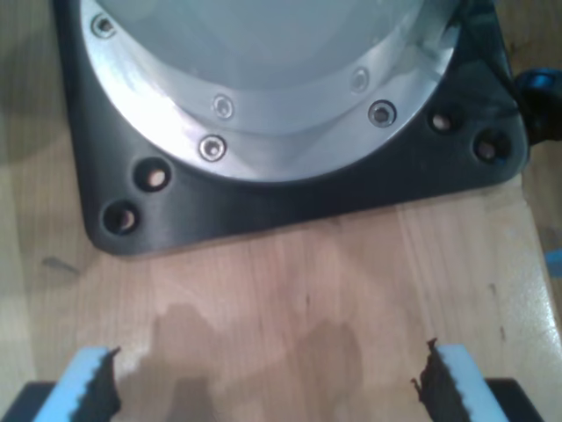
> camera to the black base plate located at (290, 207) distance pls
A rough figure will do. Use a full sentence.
Along the camera's viewing axis, the black base plate located at (290, 207) is 6 inches out.
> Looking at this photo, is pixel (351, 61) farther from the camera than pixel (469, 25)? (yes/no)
No.
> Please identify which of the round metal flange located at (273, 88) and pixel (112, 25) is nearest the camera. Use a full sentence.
Comparing the round metal flange located at (273, 88) and pixel (112, 25), the smaller distance from the camera belongs to the round metal flange located at (273, 88).
